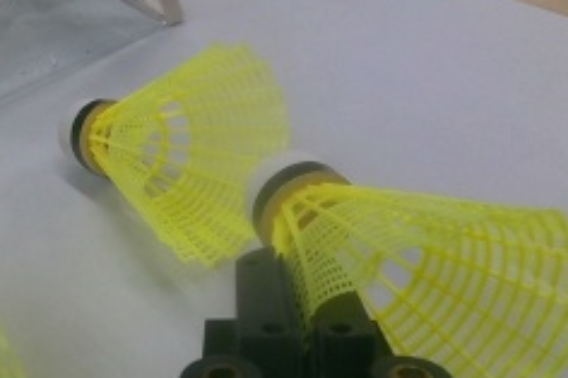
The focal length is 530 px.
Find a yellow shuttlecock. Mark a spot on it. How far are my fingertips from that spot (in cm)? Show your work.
Where the fingertips would meet: pixel (279, 289), depth ~ 11.2 cm
Yellow shuttlecock: pixel (179, 140), depth ~ 18.4 cm
Ahead = object depth - fingertip depth = 18.4 - 11.2 = 7.2 cm
Right of the fingertips ~ -3.0 cm
Down from the fingertips ~ -4.8 cm
Straight-line distance = sqrt(ahead**2 + right**2 + down**2) = sqrt(7.2**2 + (-3.0)**2 + (-4.8)**2) = 9.2 cm
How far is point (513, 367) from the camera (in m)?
0.119
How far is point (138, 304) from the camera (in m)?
0.162
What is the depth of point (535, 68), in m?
0.244
